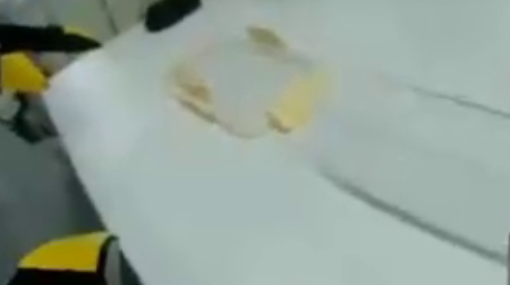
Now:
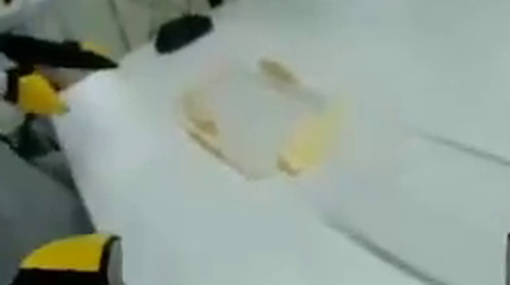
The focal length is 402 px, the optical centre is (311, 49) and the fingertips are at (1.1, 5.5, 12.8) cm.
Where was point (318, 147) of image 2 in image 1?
[309, 106]
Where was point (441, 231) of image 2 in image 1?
[436, 179]
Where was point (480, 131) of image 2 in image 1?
[471, 85]
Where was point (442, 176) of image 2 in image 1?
[435, 128]
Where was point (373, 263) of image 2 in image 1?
[367, 213]
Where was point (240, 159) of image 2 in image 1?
[232, 121]
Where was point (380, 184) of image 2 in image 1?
[372, 136]
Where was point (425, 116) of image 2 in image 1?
[415, 72]
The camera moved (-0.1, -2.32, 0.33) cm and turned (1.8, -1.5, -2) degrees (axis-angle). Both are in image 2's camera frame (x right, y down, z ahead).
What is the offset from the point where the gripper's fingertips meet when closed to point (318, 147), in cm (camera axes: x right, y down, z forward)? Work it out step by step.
Match in image 1: (309, 106)
Lens distortion: too large to triangulate
Estimated depth ≈ 32.4 cm
Right of the camera ≈ 0.6 cm
Down from the camera ≈ 8.1 cm
From the fingertips = (right, down, depth) - fingertips = (0.6, 8.1, 32.4) - (1.1, 5.5, 12.8) = (-0.5, 2.6, 19.6) cm
Between the fingers? no
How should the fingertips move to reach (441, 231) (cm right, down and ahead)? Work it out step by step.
Match in image 1: (436, 179)
Lens distortion: too large to triangulate
Estimated depth ≈ 22.4 cm
Right of the camera ≈ 8.1 cm
Down from the camera ≈ 11.4 cm
From the fingertips = (right, down, depth) - fingertips = (8.1, 11.4, 22.4) - (1.1, 5.5, 12.8) = (7.0, 5.9, 9.6) cm
Between the fingers? no
